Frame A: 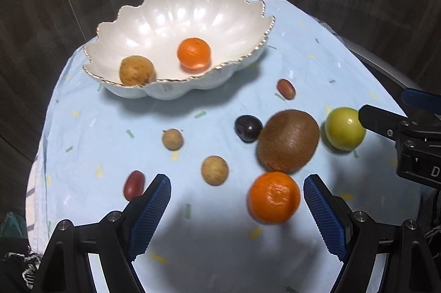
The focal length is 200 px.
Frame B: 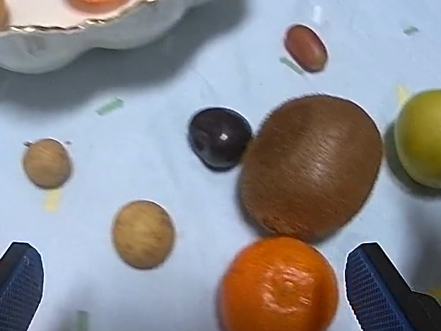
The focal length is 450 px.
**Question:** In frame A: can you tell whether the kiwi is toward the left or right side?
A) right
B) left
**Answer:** A

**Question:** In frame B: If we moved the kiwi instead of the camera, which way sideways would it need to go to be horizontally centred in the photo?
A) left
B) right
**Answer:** A

